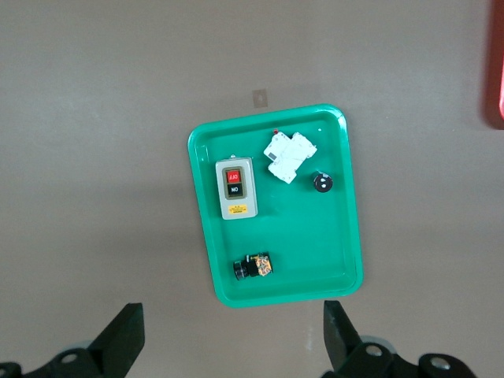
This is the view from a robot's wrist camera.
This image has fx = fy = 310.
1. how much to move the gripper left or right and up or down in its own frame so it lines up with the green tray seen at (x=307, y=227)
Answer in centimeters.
right by 10.4cm, then down by 3.5cm
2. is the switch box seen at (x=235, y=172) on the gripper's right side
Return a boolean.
false
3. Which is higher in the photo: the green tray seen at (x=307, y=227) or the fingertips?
the green tray seen at (x=307, y=227)
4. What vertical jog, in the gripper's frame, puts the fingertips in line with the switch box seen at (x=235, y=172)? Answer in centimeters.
up by 6.5cm
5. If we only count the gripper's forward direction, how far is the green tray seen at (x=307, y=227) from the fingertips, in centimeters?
37.9cm
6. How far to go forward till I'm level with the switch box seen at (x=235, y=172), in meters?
0.330m
